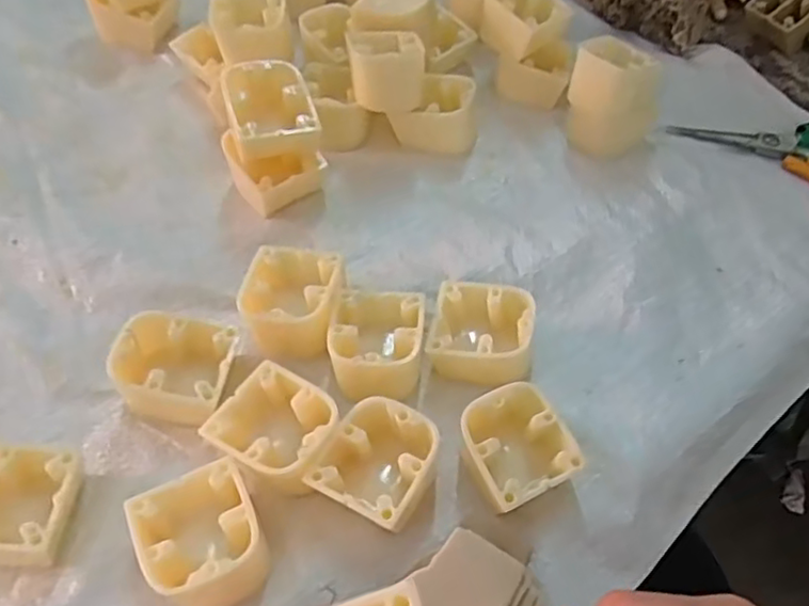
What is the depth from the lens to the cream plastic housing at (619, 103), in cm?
47.7
